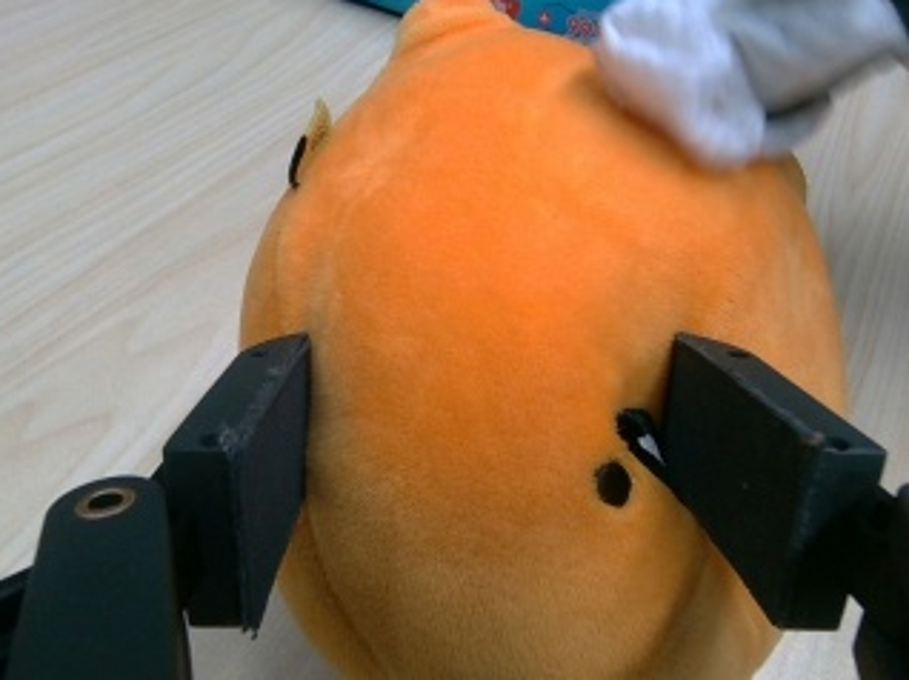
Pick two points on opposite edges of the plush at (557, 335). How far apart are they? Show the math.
Actual size ≈ 10.0 cm
Edges: (241, 335), (838, 335)
Size in pixels = 838 - 241 = 597 px
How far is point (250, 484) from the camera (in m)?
0.068
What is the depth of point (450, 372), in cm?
8.2
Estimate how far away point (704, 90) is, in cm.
9.9
